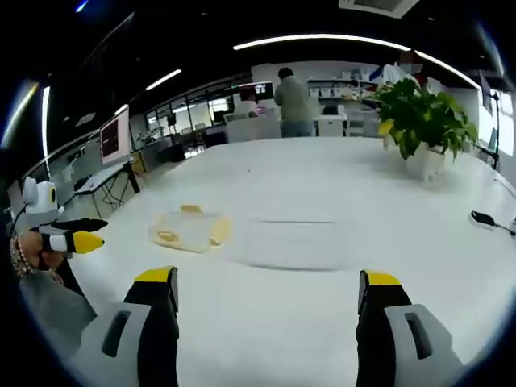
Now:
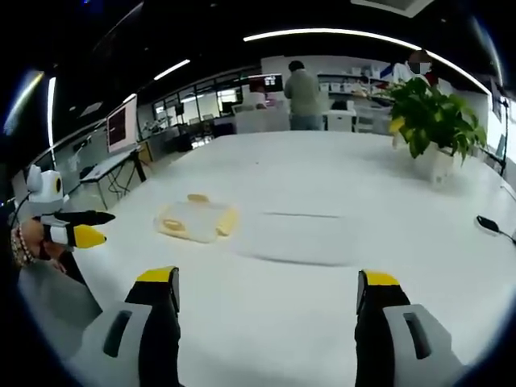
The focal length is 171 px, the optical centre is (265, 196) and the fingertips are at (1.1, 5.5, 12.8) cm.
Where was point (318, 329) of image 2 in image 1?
[316, 332]
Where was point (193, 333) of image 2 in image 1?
[193, 340]
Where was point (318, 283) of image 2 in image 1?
[314, 288]
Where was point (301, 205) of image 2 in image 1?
[293, 211]
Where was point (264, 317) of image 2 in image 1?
[261, 322]
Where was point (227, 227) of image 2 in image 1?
[220, 236]
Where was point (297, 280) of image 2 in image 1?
[292, 286]
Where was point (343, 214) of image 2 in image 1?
[336, 219]
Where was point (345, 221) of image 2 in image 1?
[339, 225]
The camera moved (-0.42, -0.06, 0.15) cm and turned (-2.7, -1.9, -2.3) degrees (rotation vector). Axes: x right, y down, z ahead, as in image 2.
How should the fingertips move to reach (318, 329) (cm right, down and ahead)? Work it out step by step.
In image 1: (316, 332)
Lens distortion: too large to triangulate
Depth by eye ≈ 13.8 cm
Right of the camera ≈ 5.8 cm
Down from the camera ≈ 14.6 cm
Offset = (right, down, depth) − fingertips = (5.8, 14.6, 13.8) − (1.1, 5.5, 12.8) = (4.7, 9.1, 1.0) cm
Between the fingers? no
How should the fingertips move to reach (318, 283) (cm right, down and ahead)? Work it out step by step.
In image 1: (314, 288)
Lens distortion: too large to triangulate
Depth by eye ≈ 19.0 cm
Right of the camera ≈ 6.7 cm
Down from the camera ≈ 11.1 cm
Offset = (right, down, depth) − fingertips = (6.7, 11.1, 19.0) − (1.1, 5.5, 12.8) = (5.6, 5.6, 6.2) cm
Between the fingers? no
